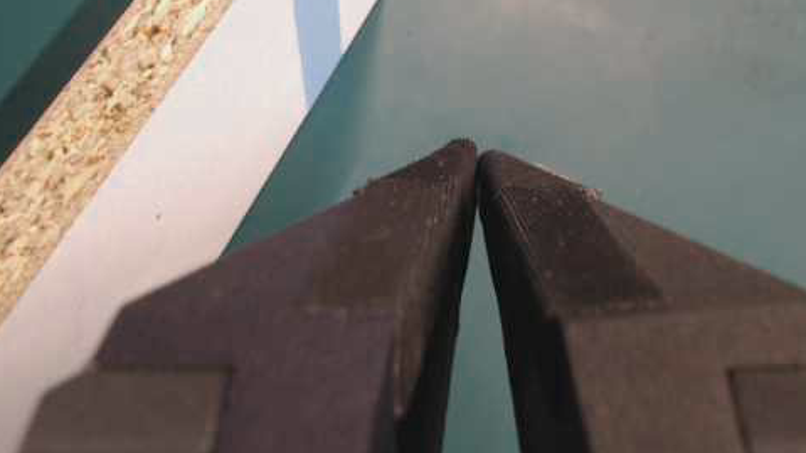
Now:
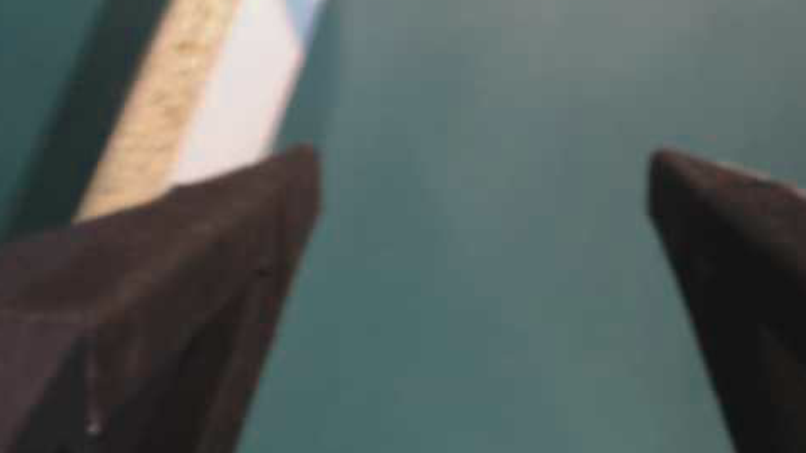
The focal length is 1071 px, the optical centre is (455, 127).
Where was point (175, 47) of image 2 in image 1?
[145, 32]
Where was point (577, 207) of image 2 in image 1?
hidden
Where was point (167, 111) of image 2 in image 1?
[109, 114]
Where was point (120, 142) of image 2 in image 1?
[34, 142]
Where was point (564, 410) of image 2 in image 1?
out of view
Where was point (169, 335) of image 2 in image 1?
on the gripper
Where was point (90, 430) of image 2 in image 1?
on the gripper
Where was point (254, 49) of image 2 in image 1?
[252, 70]
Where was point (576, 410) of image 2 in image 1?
out of view
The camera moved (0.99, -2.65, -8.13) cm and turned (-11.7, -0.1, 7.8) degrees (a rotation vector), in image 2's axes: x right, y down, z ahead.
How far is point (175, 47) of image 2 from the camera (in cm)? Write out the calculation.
Match in image 1: (145, 32)
Lens distortion: small
Without the rotation = (145, 32) rotated by (11.7, 0.1, -7.8) degrees = (110, -150)
Parallax in y = -150 - 47 = -197 px
Pixels from centre = -150 - 127 = -277 px
Depth = (focal length * move down - pixels from centre * move ahead) / parallax = (1071 * (-2.65) - (-277) * (-8.13)) / (-197) = (-2838.15 - 2252.01) / (-197) = -5090.16 / (-197) = 25.8 cm
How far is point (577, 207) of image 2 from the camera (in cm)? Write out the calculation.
Match in image 1: hidden, so can't triangulate
Estimated depth ~ 30.0 cm
